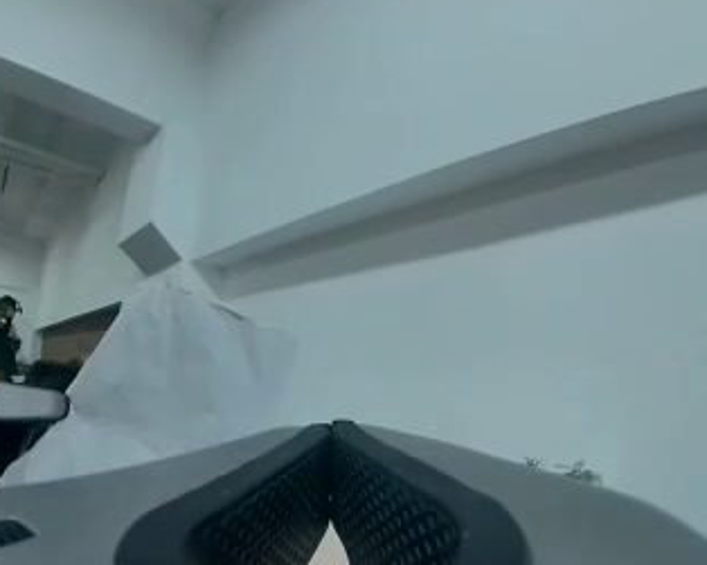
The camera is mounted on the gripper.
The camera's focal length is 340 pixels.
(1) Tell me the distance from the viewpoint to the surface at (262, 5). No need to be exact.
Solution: 140 cm
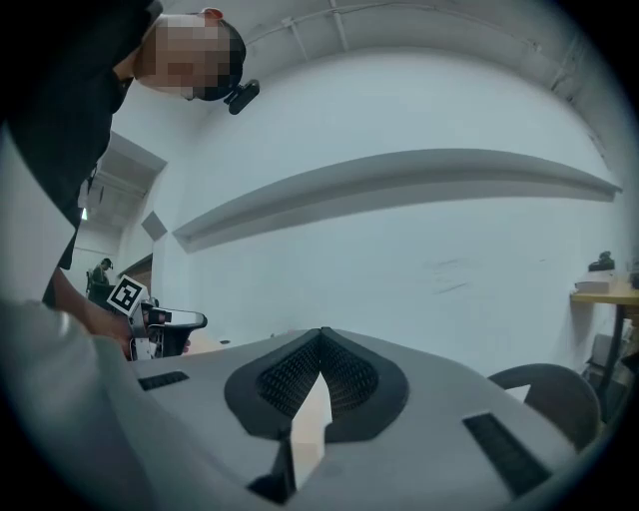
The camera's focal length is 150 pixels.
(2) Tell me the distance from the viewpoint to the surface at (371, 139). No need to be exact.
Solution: 51 cm
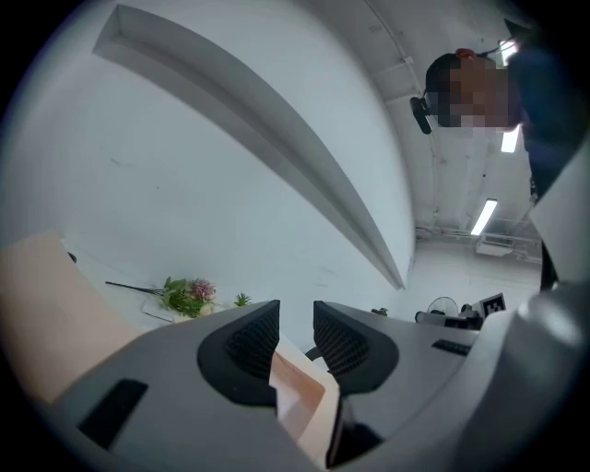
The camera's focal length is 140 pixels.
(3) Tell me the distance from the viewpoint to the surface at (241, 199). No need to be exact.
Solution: 48 cm
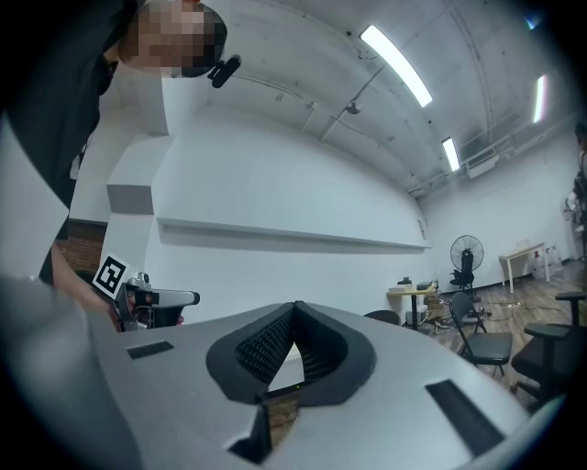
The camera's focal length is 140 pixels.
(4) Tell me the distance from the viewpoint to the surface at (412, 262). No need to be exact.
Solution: 244 cm
